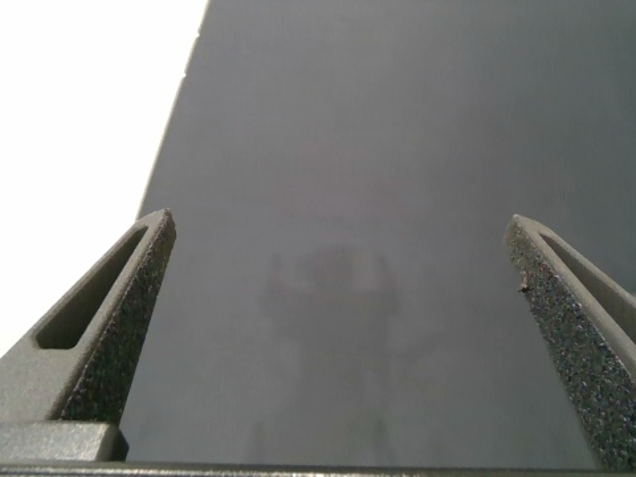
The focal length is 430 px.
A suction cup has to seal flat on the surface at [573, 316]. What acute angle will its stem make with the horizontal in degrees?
1
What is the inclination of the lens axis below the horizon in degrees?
62
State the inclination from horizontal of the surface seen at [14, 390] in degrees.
29
